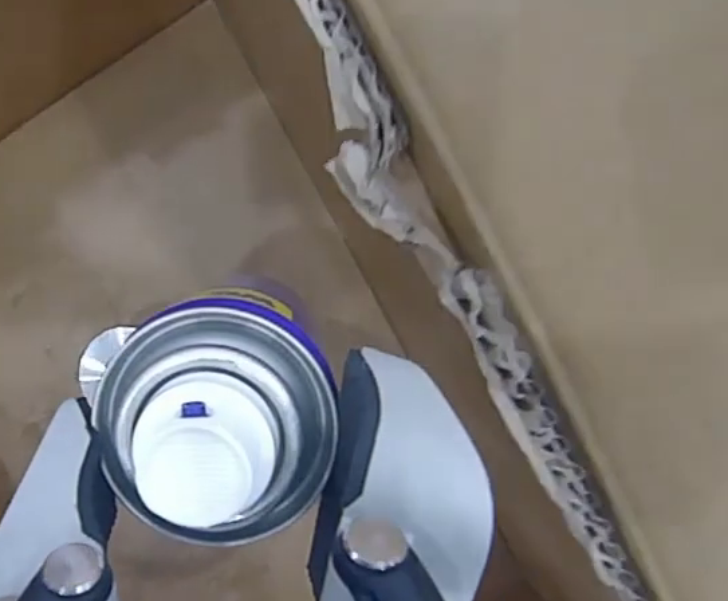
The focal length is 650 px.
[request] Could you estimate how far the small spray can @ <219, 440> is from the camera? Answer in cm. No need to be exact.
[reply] 9 cm from the camera.
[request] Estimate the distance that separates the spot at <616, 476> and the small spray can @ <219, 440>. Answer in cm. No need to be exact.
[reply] About 8 cm.
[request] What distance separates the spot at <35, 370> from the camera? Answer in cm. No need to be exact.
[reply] The camera is 28 cm from the spot at <35, 370>.
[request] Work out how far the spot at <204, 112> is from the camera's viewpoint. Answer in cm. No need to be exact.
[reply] About 28 cm from the camera.
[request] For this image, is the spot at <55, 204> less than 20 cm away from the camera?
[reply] no
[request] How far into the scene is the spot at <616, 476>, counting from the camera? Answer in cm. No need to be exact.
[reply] 14 cm or so.
